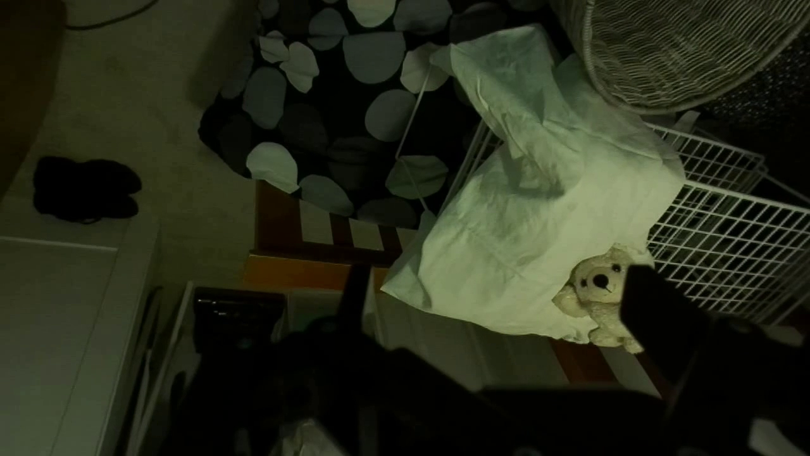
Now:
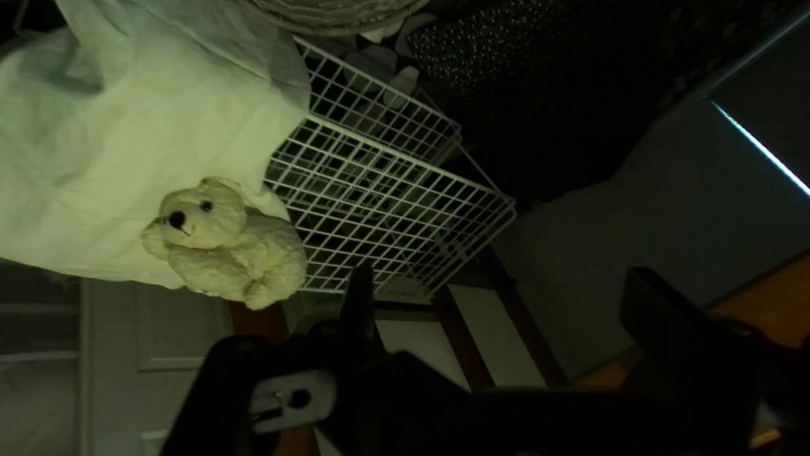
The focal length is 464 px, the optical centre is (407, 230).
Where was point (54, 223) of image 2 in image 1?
[508, 293]
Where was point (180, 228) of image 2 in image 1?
[604, 287]
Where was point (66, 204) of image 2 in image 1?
[521, 278]
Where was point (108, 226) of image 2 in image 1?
[539, 291]
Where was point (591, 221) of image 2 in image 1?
out of view
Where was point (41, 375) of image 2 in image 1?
hidden
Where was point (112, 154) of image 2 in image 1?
[562, 237]
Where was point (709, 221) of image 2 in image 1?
out of view
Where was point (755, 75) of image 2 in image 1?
out of view
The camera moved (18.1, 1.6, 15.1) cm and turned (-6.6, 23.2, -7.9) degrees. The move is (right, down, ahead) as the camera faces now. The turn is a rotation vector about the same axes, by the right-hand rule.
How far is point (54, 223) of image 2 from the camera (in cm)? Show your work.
Match in image 1: (508, 293)
Lens distortion: small
Without the rotation = (508, 293) rotated by (6.6, -23.2, 7.9) degrees = (312, 239)
Disparity in x = 312 - 54 = 258 px
Pixels from centre = 312 - 407 = -95 px
Depth = (focal length * move right - pixels from centre * move ahead) / disparity = (464 * 18.1 - (-95) * 15.1) / 258 = (8398.4 - (-1434.5)) / 258 = 9832.9 / 258 = 38.1 cm
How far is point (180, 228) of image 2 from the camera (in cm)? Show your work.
Match in image 1: (604, 287)
Lens distortion: small
Without the rotation = (604, 287) rotated by (6.6, -23.2, 7.9) degrees = (400, 242)
Disparity in x = 400 - 180 = 220 px
Pixels from centre = 400 - 407 = -7 px
Depth = (focal length * move right - pixels from centre * move ahead) / disparity = (464 * 18.1 - (-7) * 15.1) / 220 = (8398.4 - (-105.7)) / 220 = 8504.1 / 220 = 38.7 cm
